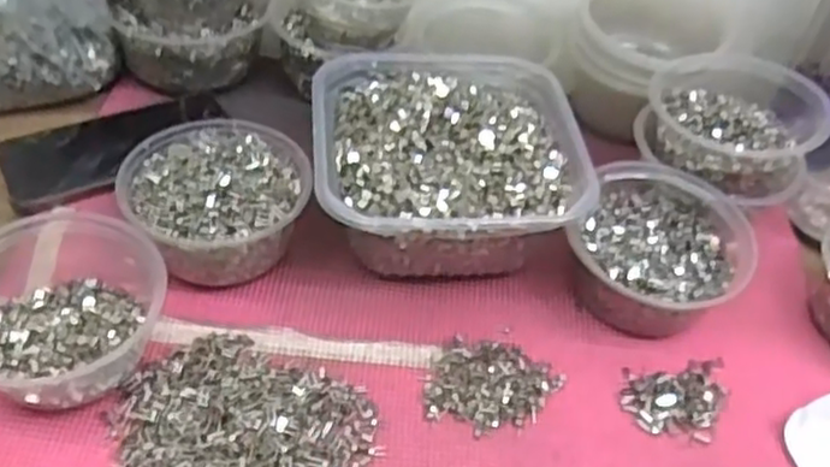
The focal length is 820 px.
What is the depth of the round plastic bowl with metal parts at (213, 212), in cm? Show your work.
Endpoints: (115, 191), (312, 191)
Physical size ≈ 12.7 cm
Apparent size = 312 − 115 = 197 px
Depth = focal length × physical size / apparent size = 820 × 12.7 / 197 = 52.9 cm
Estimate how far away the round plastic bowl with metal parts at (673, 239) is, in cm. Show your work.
Endpoints: (567, 241), (757, 242)
Physical size ≈ 12.2 cm
Apparent size = √((757 − 567)² + (242 − 241)²) = 190 px
Depth = focal length × physical size / apparent size = 820 × 12.2 / 190 = 52.7 cm
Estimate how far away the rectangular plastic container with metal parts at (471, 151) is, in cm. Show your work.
Endpoints: (313, 170), (595, 172)
Physical size ≈ 19.6 cm
Apparent size = √((595 − 313)² + (172 − 170)²) = 282 px
Depth = focal length × physical size / apparent size = 820 × 19.6 / 282 = 57.0 cm
